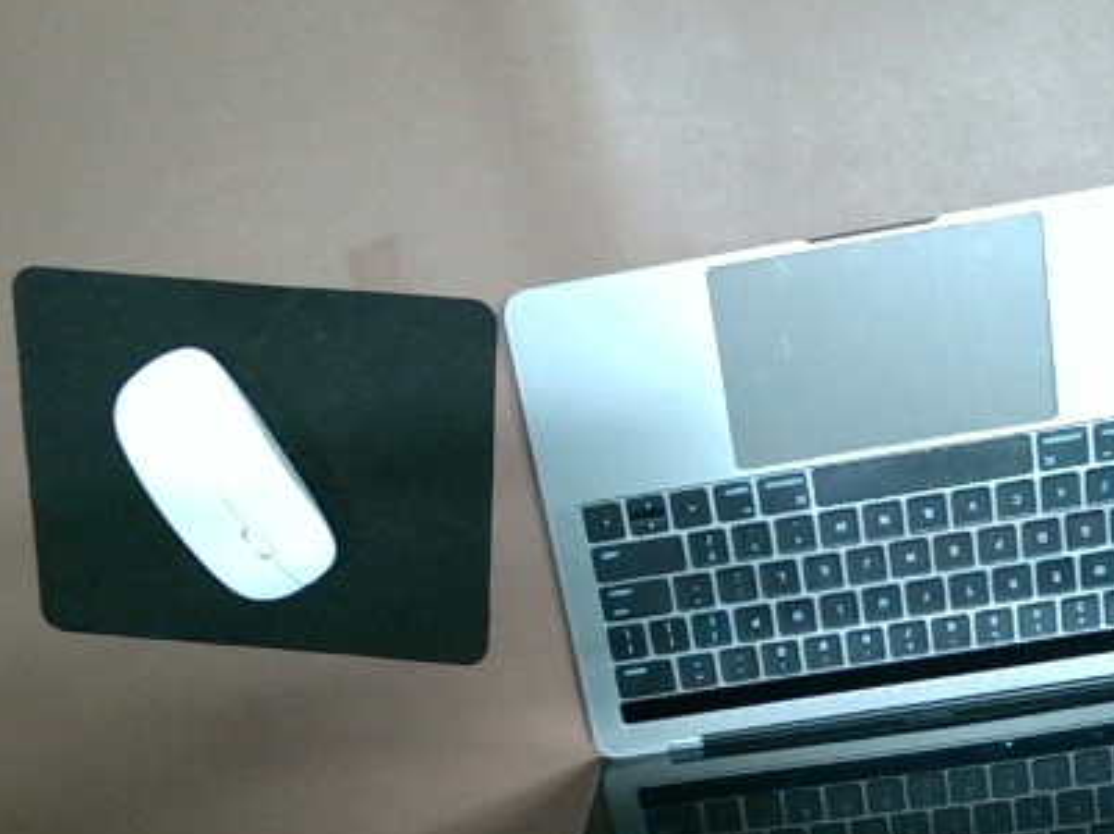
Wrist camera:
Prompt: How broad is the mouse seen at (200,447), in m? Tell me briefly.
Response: From the image, the width of the mouse seen at (200,447) is estimated at 0.057 m.

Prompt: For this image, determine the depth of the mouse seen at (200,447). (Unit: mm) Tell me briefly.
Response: Relative to the camera, the mouse seen at (200,447) sits at a depth of 443 mm.

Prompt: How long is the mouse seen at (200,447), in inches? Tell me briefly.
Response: The longest visible dimension of the mouse seen at (200,447) is 4.3 in.

